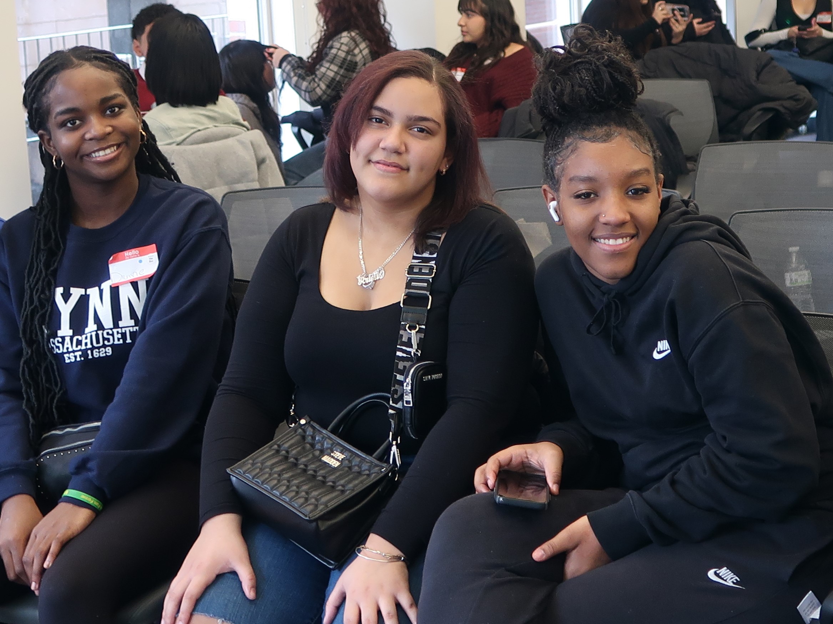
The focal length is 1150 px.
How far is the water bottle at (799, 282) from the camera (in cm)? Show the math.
Edge pixels: (796, 245), (801, 310)
True size ≈ 12.6 cm
Apparent size = √((801 - 796)² + (310 - 245)²) = 65 px
Distance from the camera = focal length × true size / apparent size = 1150 × 12.6 / 65 = 222.9 cm
